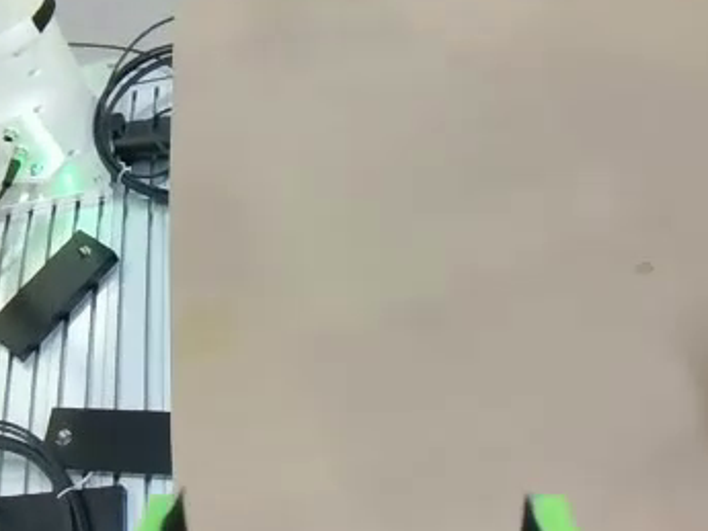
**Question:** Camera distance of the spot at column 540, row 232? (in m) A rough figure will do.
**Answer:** The camera is 0.55 meters from the spot at column 540, row 232.

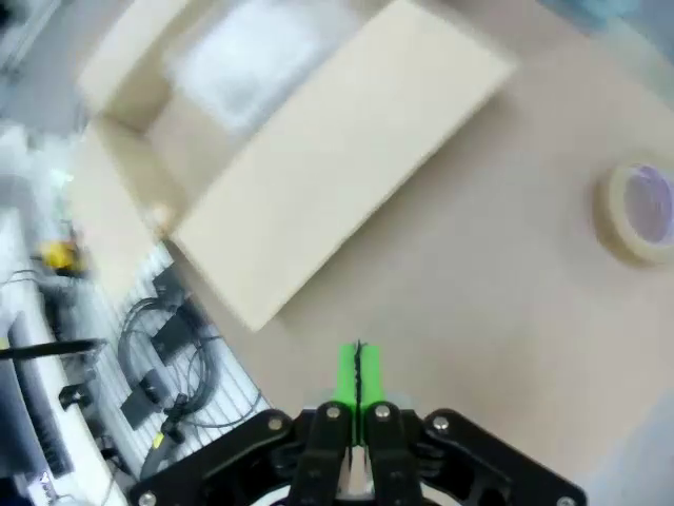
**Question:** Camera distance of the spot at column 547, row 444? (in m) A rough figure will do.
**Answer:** The camera is 0.31 meters from the spot at column 547, row 444.

